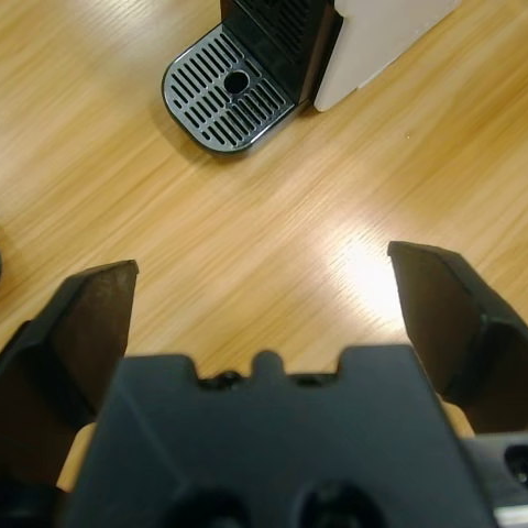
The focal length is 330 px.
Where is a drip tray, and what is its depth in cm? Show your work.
Location: (224, 99)
Edges: (183, 54), (260, 137)
Size in the image = √((260 - 183)² + (137 - 54)²) = 113 px
True size ≈ 8.5 cm
Depth = focal length × true size / size in the image = 330 × 8.5 / 113 = 24.8 cm
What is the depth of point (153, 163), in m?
0.261
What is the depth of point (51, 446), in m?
0.079
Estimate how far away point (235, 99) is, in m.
0.243
